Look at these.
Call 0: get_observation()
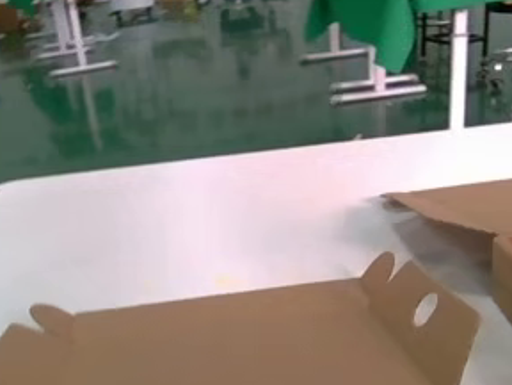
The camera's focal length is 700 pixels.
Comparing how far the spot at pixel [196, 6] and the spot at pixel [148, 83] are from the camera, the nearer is the spot at pixel [148, 83].
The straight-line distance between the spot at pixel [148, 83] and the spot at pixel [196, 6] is two hundred forty-three centimetres.
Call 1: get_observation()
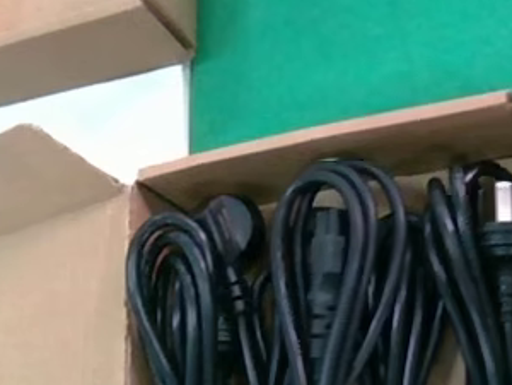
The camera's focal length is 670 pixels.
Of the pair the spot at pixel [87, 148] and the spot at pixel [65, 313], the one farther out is the spot at pixel [87, 148].
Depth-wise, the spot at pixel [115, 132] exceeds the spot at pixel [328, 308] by thirteen centimetres.
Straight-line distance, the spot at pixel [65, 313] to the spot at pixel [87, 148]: eleven centimetres.
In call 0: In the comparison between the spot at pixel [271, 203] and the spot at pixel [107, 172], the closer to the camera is the spot at pixel [271, 203].
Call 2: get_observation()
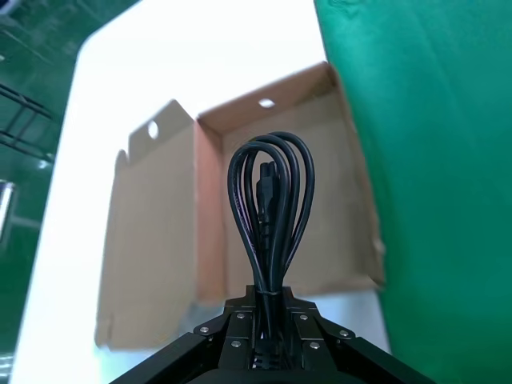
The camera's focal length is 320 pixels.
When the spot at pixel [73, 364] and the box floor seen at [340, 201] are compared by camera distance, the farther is the spot at pixel [73, 364].
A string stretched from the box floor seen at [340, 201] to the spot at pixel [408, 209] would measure seven centimetres.
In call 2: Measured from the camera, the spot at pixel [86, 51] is sixty-nine centimetres away.
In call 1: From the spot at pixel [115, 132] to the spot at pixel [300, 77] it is eleven centimetres.
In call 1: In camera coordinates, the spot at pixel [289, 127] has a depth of thirty-five centimetres.
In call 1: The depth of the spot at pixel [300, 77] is thirty-six centimetres.
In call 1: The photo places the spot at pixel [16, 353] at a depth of thirty-three centimetres.
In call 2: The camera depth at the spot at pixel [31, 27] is two hundred seventy-two centimetres.
